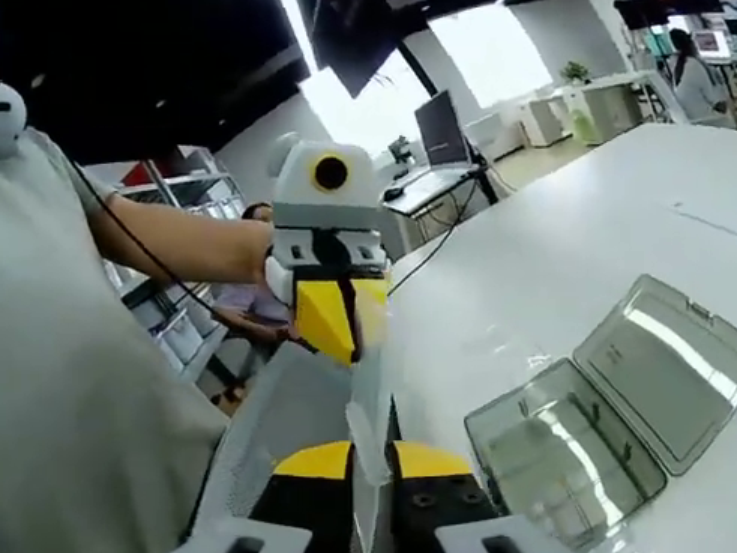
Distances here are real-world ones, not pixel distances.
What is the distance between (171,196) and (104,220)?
1.917m

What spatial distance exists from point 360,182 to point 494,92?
184.57 inches

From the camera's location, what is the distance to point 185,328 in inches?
63.06

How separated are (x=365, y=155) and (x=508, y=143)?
15.506 feet

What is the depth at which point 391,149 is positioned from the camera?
108.17 inches

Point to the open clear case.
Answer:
(614,417)

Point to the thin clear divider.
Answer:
(368, 439)

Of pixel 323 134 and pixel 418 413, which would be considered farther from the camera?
pixel 323 134

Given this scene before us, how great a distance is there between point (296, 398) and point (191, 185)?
8.426 feet

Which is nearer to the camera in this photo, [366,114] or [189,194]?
[189,194]

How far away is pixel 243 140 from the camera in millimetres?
3924

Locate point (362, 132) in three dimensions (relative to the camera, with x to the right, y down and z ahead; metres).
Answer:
(-0.068, -1.857, 3.795)

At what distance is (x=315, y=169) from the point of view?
20.6 centimetres

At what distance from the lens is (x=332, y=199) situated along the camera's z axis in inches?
8.53

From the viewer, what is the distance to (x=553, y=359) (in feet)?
1.012

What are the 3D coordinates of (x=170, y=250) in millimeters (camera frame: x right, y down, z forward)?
(-218, -33, 300)

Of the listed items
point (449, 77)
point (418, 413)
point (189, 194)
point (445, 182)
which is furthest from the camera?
point (449, 77)

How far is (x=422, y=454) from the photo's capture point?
90 millimetres

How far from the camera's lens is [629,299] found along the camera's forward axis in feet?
0.751
